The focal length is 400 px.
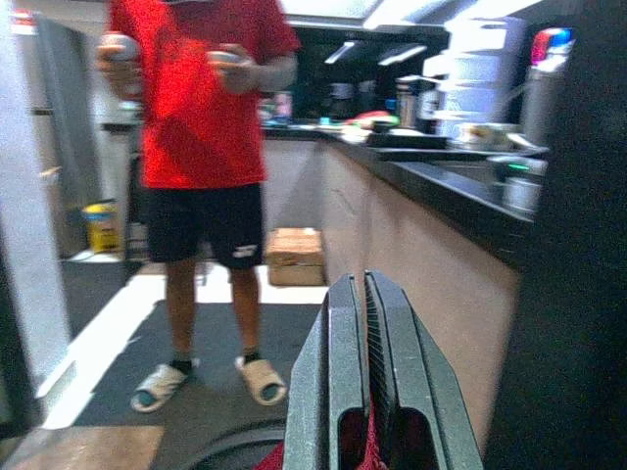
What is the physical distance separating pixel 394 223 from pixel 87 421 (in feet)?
3.386

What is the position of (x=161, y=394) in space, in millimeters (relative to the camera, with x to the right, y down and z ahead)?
(-465, 506, 1203)

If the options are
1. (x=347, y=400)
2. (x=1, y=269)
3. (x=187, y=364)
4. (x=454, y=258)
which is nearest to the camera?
(x=347, y=400)

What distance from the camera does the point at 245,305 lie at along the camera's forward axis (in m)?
1.269

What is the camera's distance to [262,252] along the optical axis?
1171 mm

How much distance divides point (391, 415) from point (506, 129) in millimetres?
1185

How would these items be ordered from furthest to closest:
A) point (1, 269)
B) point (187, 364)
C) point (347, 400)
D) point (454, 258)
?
1. point (187, 364)
2. point (1, 269)
3. point (454, 258)
4. point (347, 400)

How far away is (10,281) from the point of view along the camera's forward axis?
0.997m

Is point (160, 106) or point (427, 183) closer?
point (427, 183)

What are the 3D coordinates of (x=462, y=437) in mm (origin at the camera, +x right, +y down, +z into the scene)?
(25, 35, 65)

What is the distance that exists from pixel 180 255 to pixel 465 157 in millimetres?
809

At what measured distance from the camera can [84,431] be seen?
3.611 ft

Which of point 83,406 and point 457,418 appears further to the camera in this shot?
point 83,406

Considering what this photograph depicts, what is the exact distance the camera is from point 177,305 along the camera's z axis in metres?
1.224

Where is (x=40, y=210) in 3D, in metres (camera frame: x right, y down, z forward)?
(-0.762, -0.050, 1.103)

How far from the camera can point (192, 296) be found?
123.8cm

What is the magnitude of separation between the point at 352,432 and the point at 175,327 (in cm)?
129.6

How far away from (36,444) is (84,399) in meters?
0.163

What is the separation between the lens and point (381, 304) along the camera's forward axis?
0.089 meters

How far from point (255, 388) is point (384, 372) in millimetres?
1276

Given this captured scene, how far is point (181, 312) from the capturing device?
1236 millimetres

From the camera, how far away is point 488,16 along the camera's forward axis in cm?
109.0

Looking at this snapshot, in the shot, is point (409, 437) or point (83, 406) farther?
point (83, 406)
